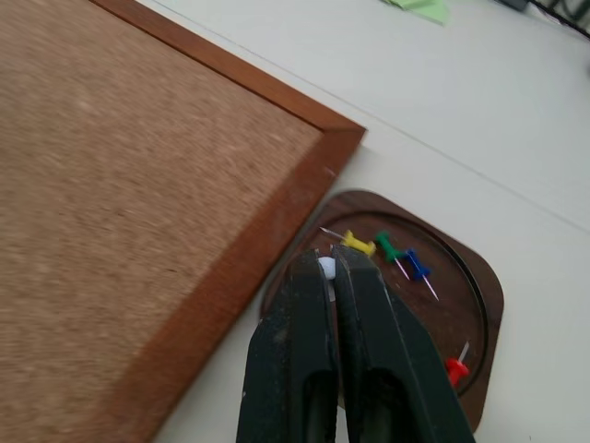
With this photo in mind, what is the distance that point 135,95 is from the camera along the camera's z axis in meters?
0.174

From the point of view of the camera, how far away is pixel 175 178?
15.3 cm

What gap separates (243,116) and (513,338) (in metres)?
0.162

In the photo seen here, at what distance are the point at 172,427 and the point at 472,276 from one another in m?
0.133

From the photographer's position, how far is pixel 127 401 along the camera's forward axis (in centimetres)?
10.4

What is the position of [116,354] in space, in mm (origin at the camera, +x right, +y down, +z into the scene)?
(-54, 41, 112)

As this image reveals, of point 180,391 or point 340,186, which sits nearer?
point 180,391

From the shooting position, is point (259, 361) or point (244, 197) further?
point (244, 197)

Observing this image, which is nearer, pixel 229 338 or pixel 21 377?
pixel 21 377

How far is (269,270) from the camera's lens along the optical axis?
0.140 meters

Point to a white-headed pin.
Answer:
[325, 269]

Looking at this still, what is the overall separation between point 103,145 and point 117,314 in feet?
0.249

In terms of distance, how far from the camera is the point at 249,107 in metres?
0.187

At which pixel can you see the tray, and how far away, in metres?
[460, 305], 0.152 metres

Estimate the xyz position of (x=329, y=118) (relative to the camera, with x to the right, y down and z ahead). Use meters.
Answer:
(0.021, -0.055, 0.193)

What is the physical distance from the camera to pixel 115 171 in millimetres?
148

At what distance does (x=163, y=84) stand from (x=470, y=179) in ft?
0.584

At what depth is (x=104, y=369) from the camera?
0.109 metres

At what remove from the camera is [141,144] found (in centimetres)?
15.9
